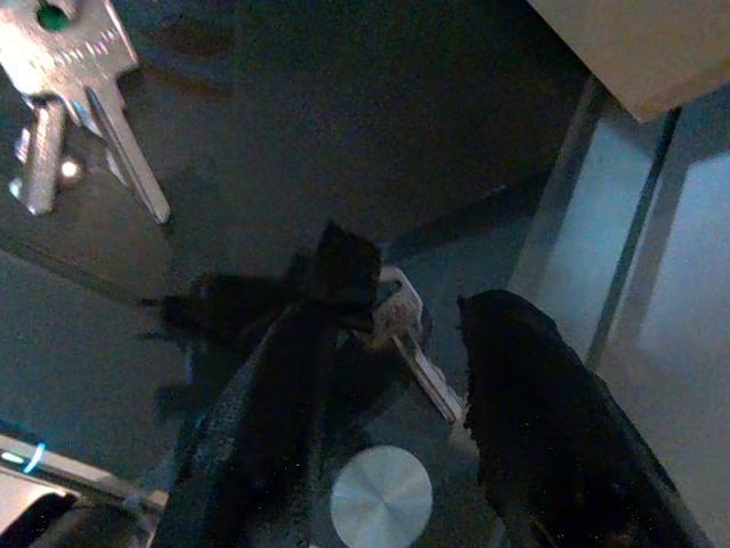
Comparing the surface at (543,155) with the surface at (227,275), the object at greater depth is the surface at (543,155).
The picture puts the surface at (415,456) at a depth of 11.5 cm.
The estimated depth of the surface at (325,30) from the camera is 11.8 cm.
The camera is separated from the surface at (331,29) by 11.8 cm.
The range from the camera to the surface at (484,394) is 8.2 cm.
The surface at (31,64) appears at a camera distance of 9.0 cm.
